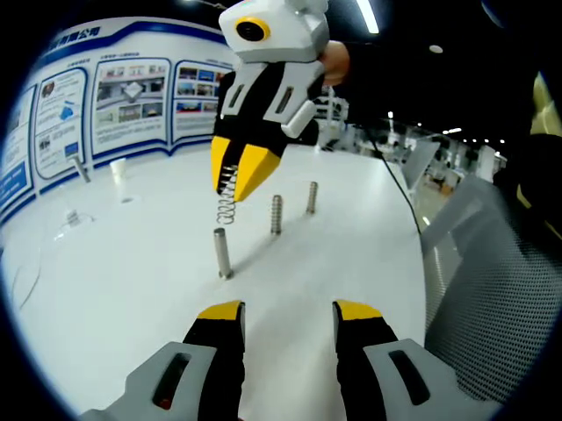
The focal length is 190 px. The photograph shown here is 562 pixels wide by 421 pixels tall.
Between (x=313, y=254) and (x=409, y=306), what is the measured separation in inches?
5.55

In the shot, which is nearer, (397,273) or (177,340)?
(177,340)

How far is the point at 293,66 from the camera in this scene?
0.114 metres

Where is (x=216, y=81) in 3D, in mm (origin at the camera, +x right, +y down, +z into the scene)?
(-939, -1822, 1915)

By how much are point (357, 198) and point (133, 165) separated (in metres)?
2.175

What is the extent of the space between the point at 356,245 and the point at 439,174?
17.450ft

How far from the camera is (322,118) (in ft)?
7.243

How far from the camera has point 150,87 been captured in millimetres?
1247

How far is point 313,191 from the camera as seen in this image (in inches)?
12.86

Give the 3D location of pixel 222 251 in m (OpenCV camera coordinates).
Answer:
(-0.061, 0.034, 0.169)

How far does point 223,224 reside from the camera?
0.943 feet

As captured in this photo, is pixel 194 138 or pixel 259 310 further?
pixel 194 138

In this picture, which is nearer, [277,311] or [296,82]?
[296,82]

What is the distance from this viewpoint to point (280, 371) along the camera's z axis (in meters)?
0.103

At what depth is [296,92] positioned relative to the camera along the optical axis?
11.7 cm

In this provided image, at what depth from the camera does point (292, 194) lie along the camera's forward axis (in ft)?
1.419

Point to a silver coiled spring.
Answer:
(228, 194)

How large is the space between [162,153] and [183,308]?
225.0 cm
